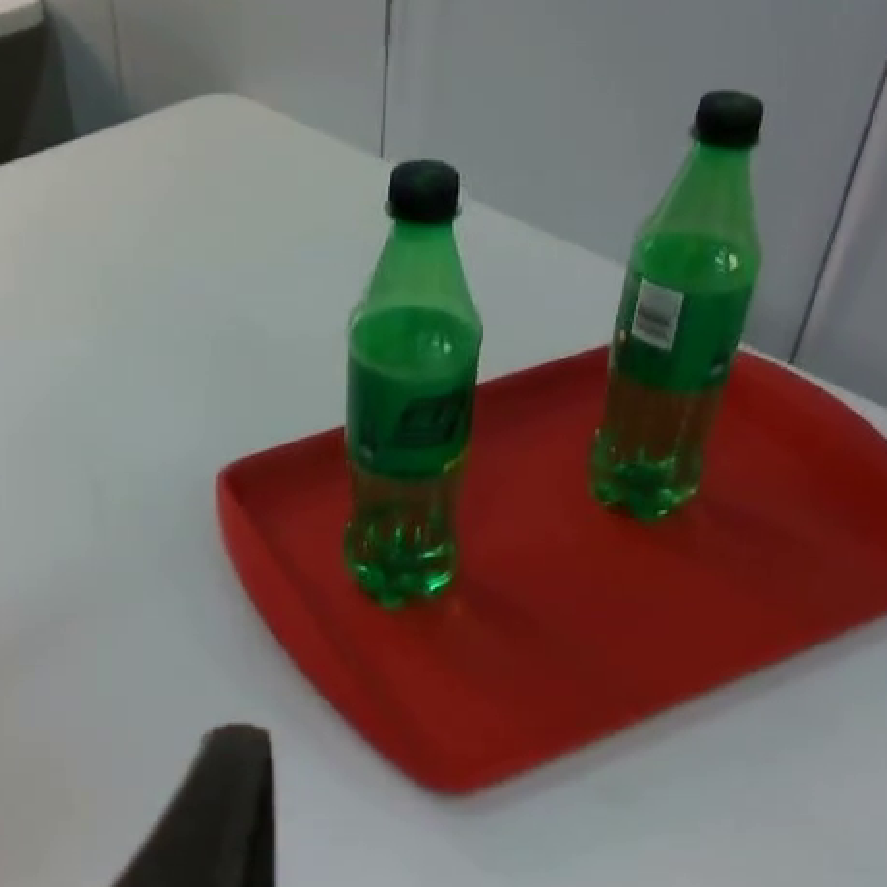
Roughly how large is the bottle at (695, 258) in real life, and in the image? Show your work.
Physical size ≈ 23.6 cm
Edge pixels: (628, 513), (740, 93)
Size in pixels = √((740 − 628)² + (513 − 93)²) = 435 px
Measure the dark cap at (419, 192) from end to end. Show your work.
Physical size ≈ 2.9 cm
Edge pixels: (389, 192), (458, 192)
Size in pixels = 458 − 389 = 69 px
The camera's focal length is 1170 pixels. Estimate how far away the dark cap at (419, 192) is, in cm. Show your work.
Depth = focal length × physical size / size in pixels = 1170 × 2.9 / 69 = 49.2 cm
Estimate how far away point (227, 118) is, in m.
1.126
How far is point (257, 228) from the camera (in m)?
0.958
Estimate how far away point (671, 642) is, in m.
0.605
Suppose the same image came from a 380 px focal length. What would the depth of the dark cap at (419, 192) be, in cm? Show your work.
Depth = focal length × physical size / size in pixels = 380 × 2.9 / 69 = 16.0 cm
